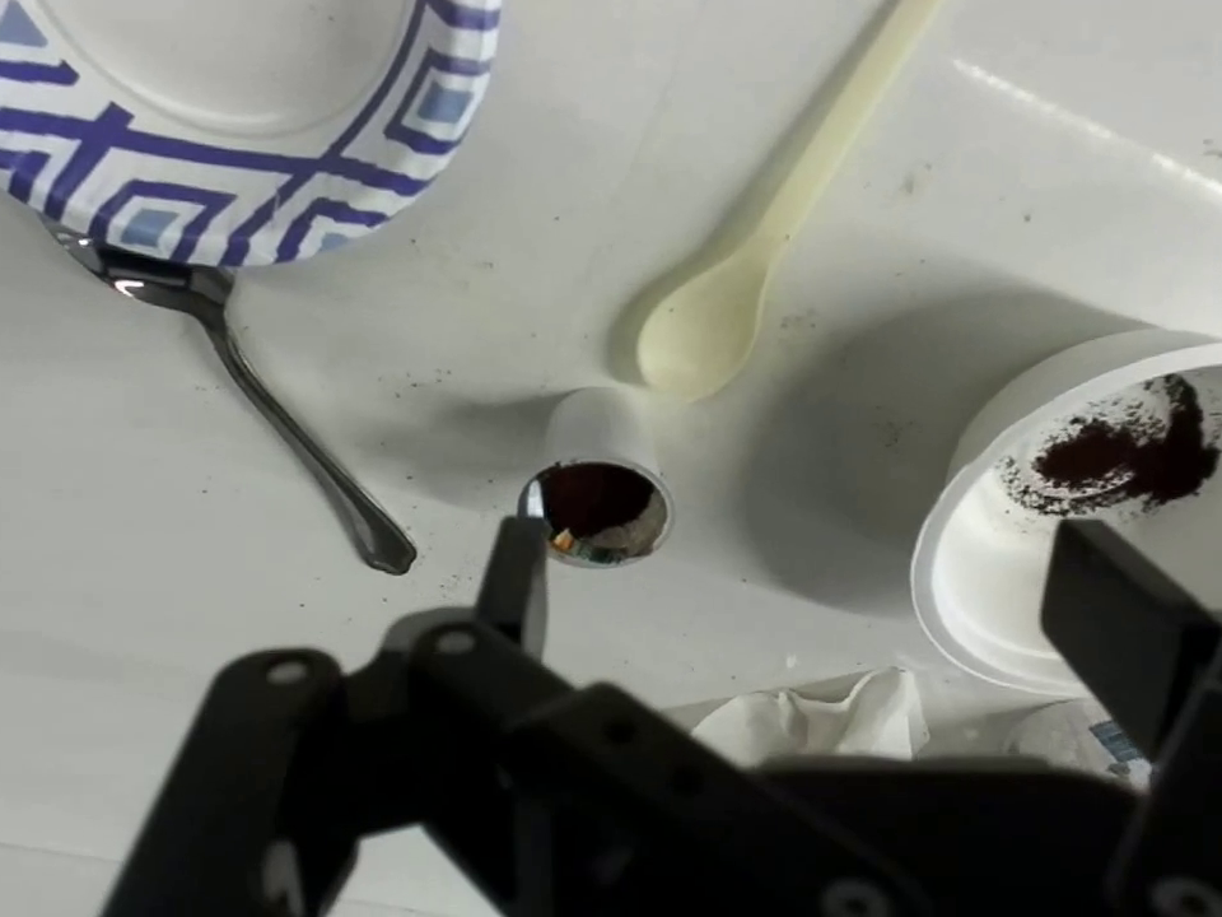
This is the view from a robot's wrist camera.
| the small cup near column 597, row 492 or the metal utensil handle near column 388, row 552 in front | small cup |
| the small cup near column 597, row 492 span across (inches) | 1.7 |
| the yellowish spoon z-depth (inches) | 11.6 |
